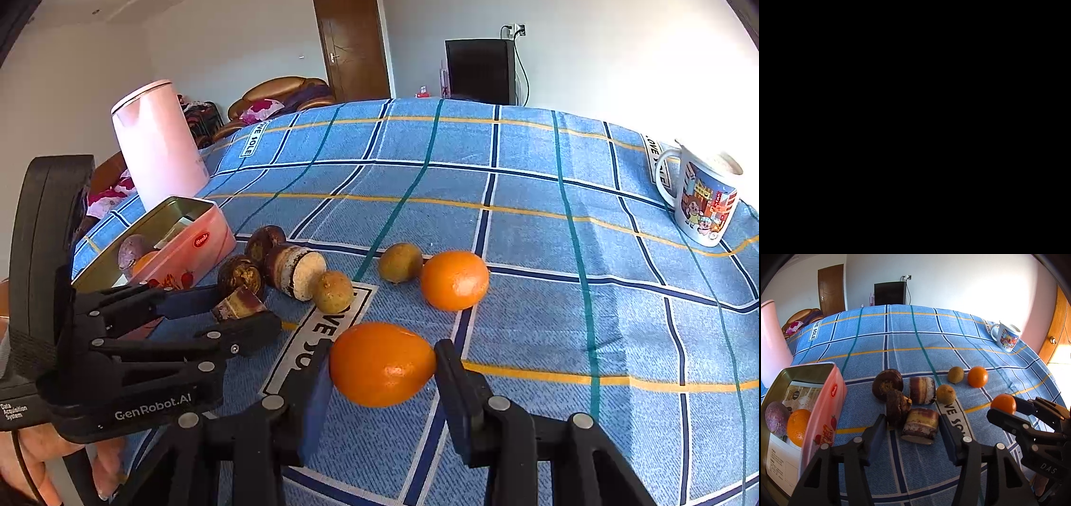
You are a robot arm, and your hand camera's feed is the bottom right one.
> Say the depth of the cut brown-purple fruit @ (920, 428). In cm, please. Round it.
10cm
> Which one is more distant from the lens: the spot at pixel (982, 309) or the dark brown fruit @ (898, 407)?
the spot at pixel (982, 309)
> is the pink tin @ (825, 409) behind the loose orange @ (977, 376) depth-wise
no
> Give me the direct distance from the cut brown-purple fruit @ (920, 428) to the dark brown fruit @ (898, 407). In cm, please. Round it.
3cm
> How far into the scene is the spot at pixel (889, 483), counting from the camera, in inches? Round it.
3in
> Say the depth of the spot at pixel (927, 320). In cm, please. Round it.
31cm
